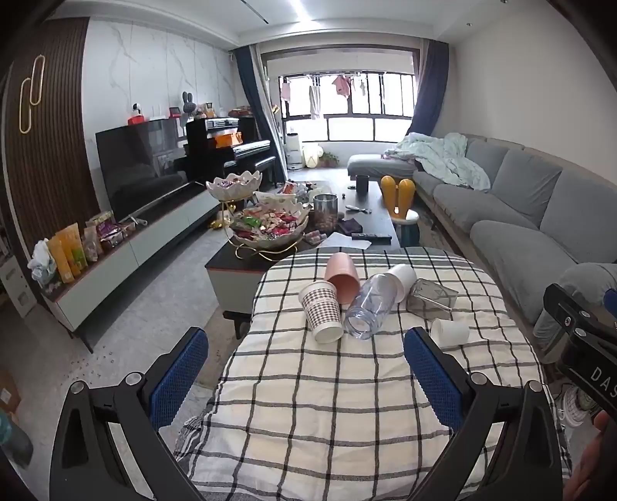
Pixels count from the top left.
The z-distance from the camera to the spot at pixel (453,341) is 0.3 m.
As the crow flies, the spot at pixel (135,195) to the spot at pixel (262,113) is 2.3 m.
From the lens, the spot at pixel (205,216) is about 2.1 m away.
